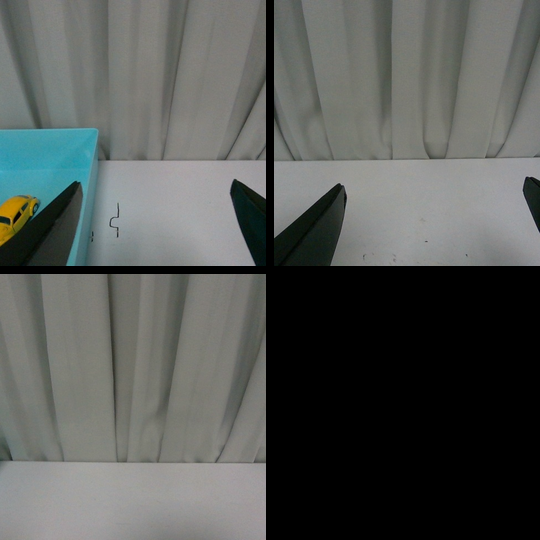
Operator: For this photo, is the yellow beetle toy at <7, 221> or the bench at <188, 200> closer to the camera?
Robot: The yellow beetle toy
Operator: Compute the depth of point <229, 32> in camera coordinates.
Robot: 36.2cm
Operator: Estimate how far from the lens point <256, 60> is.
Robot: 41.2cm
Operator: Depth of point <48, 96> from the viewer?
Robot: 42.5cm
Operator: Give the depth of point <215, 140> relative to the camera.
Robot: 49.6cm
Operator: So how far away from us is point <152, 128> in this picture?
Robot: 47.8cm
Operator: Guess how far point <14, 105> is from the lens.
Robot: 42.7cm
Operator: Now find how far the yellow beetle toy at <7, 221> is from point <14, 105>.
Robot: 21.6cm
